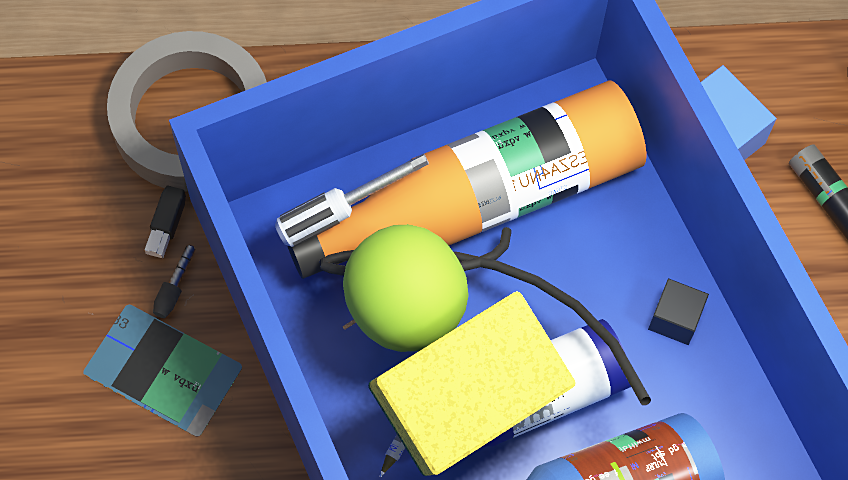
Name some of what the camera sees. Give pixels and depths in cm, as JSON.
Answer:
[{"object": "plug", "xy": [165, 220], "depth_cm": 114.2}, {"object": "bottle", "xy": [498, 174], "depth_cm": 110.6}]

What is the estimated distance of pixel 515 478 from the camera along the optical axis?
1.093 meters

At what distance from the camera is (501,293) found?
113.9 centimetres

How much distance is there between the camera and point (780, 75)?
1.204 metres

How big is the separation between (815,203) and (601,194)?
141 millimetres

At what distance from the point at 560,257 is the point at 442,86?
0.134 metres

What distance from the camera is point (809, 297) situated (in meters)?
1.016

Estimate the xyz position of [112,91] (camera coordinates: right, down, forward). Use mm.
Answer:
(-204, -97, 1165)

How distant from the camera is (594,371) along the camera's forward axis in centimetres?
107.5

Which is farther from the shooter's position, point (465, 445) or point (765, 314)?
point (765, 314)

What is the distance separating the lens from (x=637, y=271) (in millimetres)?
1146

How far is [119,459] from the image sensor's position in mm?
1097

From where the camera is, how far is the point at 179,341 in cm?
112.6

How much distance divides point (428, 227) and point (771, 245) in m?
0.213

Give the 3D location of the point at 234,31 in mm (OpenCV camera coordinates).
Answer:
(-235, -258, 2209)

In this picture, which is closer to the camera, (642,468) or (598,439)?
(642,468)

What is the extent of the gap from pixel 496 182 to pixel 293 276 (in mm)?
146
